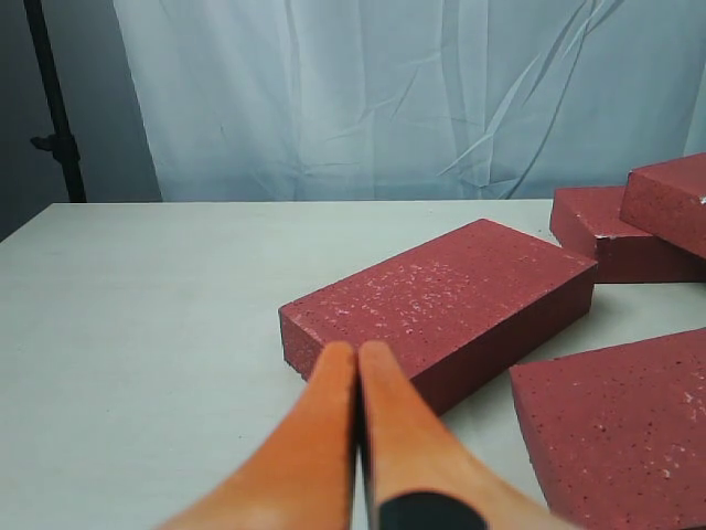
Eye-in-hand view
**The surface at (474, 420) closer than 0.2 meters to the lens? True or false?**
False

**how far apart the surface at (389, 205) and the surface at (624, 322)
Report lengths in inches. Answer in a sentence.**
The vector from the surface at (389, 205) to the surface at (624, 322) has a length of 12.3 inches.

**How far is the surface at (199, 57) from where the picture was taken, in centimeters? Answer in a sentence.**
The z-distance from the camera to the surface at (199, 57) is 67.5 centimeters.

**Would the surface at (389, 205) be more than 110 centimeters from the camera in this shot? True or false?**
False

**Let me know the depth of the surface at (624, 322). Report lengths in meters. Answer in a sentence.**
The range from the camera to the surface at (624, 322) is 0.458 meters.

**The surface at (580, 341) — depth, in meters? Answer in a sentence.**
The surface at (580, 341) lies at roughly 0.437 meters from the camera.

